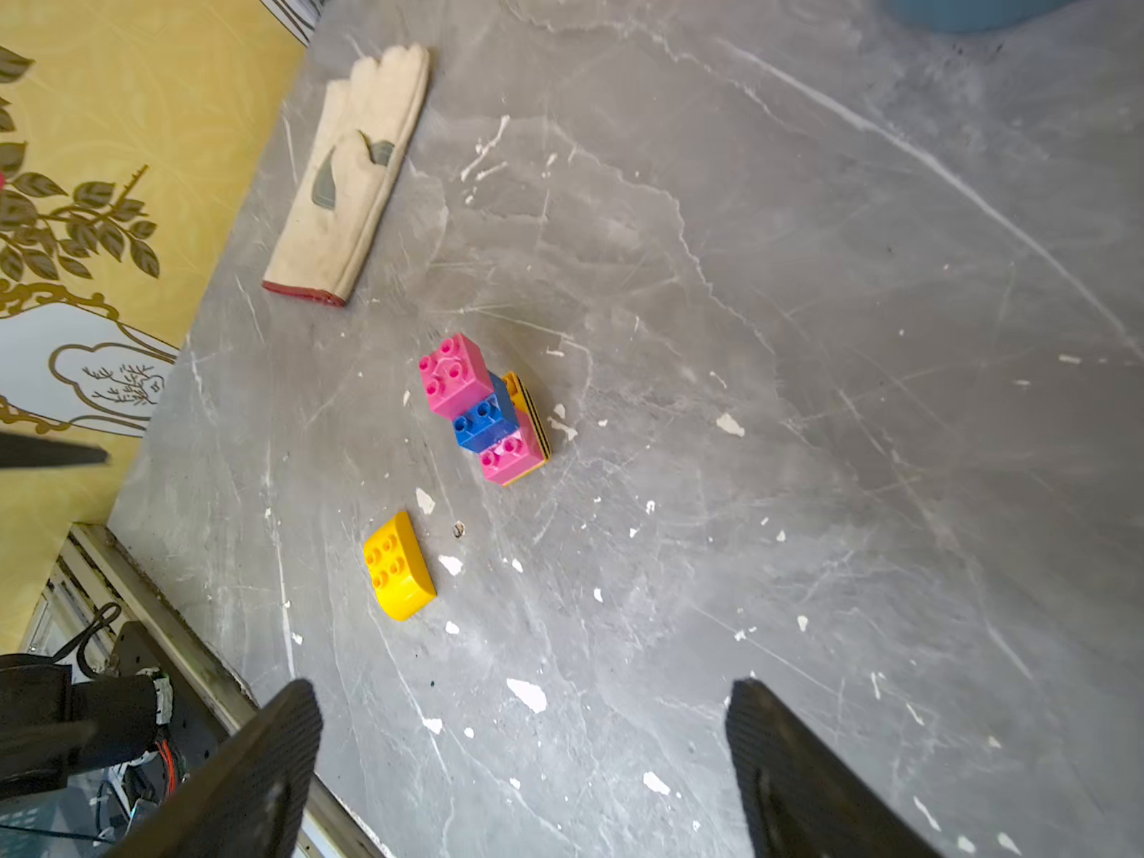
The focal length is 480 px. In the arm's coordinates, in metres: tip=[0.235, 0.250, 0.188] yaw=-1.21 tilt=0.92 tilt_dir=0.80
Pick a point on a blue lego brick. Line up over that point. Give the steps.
Blue lego brick: at (486, 424)
Spot straight below the gripper: (691, 652)
Offset right in the image ≈ -0.088 m
Offset up in the image ≈ 0.110 m
Image right, in the arm's axes = (cos(yaw), sin(yaw)) = (cos(-1.21), sin(-1.21)) = (0.353, -0.936)
Image up, in the arm's axes = (-sin(yaw), cos(yaw)) = (0.936, 0.353)
Move = offset right × image right + offset up × image up = -0.088 × (0.353, -0.936) + 0.110 × (0.936, 0.353) = (0.072, 0.121) m
Goal = tip + move = (0.235, 0.250) + (0.072, 0.121) = (0.307, 0.371) m
Distance to move = √(0.072² + 0.121²) = 0.141 m
Lined up before the move (within 0.02 m)? 0.141 ≥ 0.02, so no
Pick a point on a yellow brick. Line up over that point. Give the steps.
Yellow brick: at (400, 579)
Spot straight below the gripper: (691, 652)
Offset right in the image ≈ -0.178 m
Offset up in the image ≈ 0.035 m
Image right, in the arm's axes = (cos(yaw), sin(yaw)) = (cos(-1.21), sin(-1.21)) = (0.353, -0.936)
Image up, in the arm's axes = (-sin(yaw), cos(yaw)) = (0.936, 0.353)
Move = offset right × image right + offset up × image up = -0.178 × (0.353, -0.936) + 0.035 × (0.936, 0.353) = (-0.030, 0.179) m
Goal = tip + move = (0.235, 0.250) + (-0.030, 0.179) = (0.205, 0.429) m
Distance to move = √((-0.030)² + 0.179²) = 0.181 m
Lined up before the move (within 0.02 m)? 0.181 ≥ 0.02, so no
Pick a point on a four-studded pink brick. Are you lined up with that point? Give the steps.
Four-studded pink brick: at (457, 385)
Spot straight below the gripper: (691, 652)
Offset right in the image ≈ -0.094 m
Offset up in the image ≈ 0.126 m
Image right, in the arm's axes = (cos(yaw), sin(yaw)) = (cos(-1.21), sin(-1.21)) = (0.353, -0.936)
Image up, in the arm's axes = (-sin(yaw), cos(yaw)) = (0.936, 0.353)
Move = offset right × image right + offset up × image up = -0.094 × (0.353, -0.936) + 0.126 × (0.936, 0.353) = (0.085, 0.132) m
Goal = tip + move = (0.235, 0.250) + (0.085, 0.132) = (0.320, 0.382) m
Distance to move = √(0.085² + 0.132²) = 0.157 m
Lined up (within 0.02 m)? 0.157 ≥ 0.02, so no
